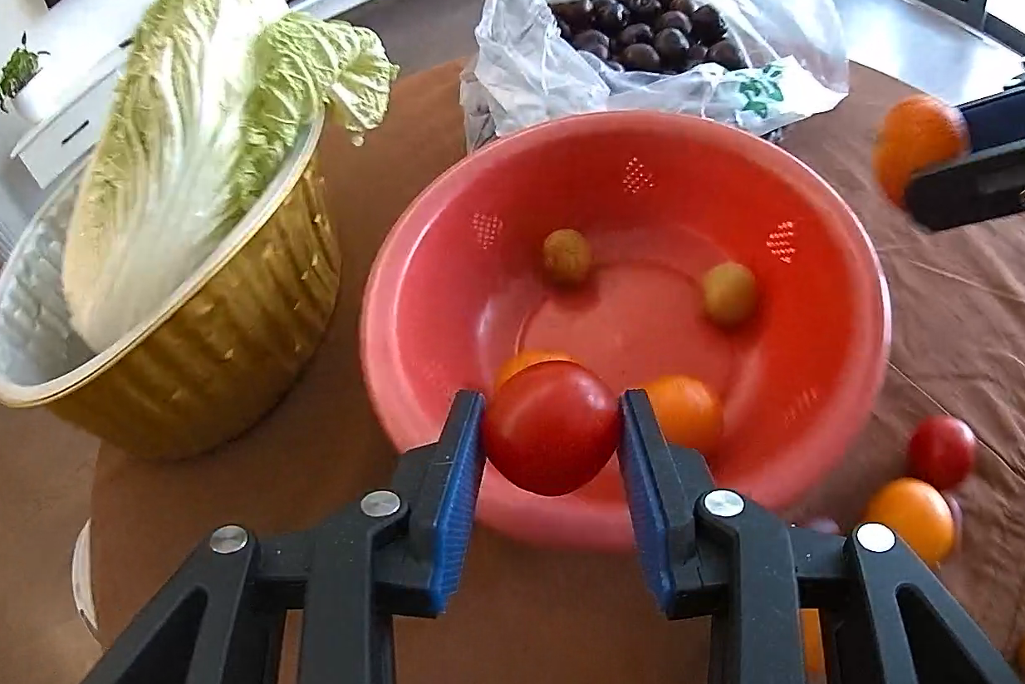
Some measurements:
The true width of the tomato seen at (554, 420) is 3 centimetres.
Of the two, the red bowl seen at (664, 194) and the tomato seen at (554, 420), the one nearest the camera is the tomato.
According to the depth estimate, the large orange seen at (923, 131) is 12 centimetres from the camera.
